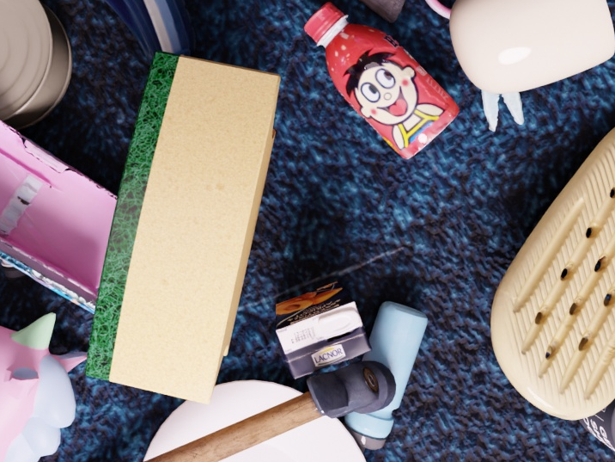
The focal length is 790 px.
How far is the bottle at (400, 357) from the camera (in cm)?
65.9
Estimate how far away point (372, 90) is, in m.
0.608
